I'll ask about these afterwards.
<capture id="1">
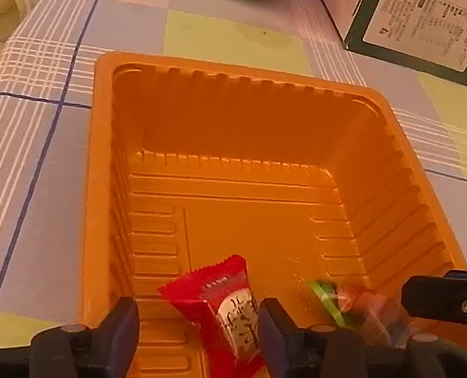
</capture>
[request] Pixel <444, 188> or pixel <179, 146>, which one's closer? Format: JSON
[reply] {"result": "pixel <179, 146>"}
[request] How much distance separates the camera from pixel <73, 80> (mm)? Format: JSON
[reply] {"result_mm": 357}
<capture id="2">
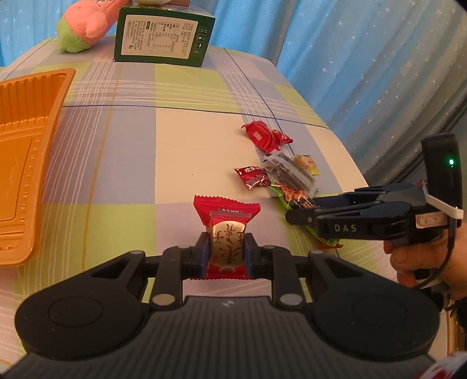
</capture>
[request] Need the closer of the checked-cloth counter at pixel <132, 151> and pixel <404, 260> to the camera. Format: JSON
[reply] {"result": "pixel <404, 260>"}
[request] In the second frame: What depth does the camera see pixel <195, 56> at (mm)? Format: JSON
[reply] {"result_mm": 420}
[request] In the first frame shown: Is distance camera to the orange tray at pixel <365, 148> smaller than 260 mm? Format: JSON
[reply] {"result": false}
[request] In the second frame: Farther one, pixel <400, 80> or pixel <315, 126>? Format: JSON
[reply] {"result": "pixel <400, 80>"}
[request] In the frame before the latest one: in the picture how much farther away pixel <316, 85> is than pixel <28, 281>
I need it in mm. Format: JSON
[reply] {"result_mm": 85}
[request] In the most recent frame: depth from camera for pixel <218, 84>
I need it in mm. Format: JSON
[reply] {"result_mm": 416}
